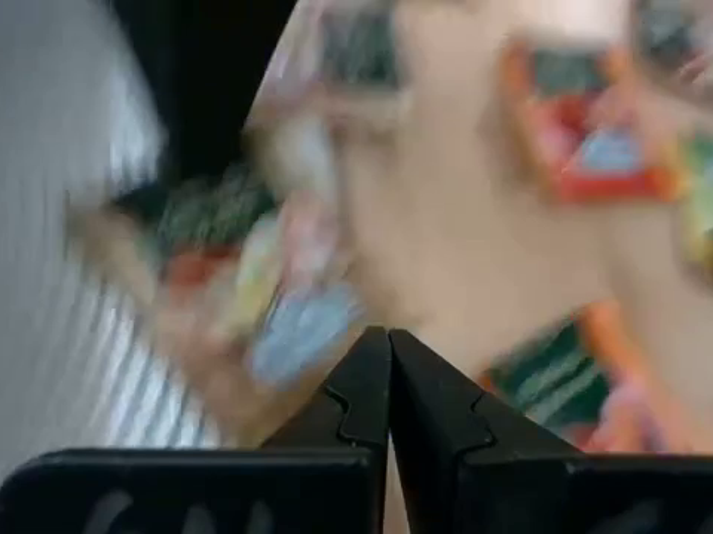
Input: Could you estimate how far the point at (223, 117) is from the camera?
Output: around 11.8 cm
Input: Any idea how far the point at (331, 340) is from the point at (223, 117)?
Output: around 6.4 cm
Input: If I'm looking through this camera, how far away is the point at (124, 80)?
Output: around 14.8 cm
Input: Depth reading at the point at (287, 174)?
Output: around 15.1 cm
Input: Now find how far the point at (155, 192) is from the point at (30, 137).
Output: around 3.8 cm
Input: Check which of the point at (331, 340) and the point at (287, 110) is farther from the camera.
Output: the point at (287, 110)
Input: Work out how far the point at (124, 80) is from the point at (287, 110).
Output: around 5.1 cm
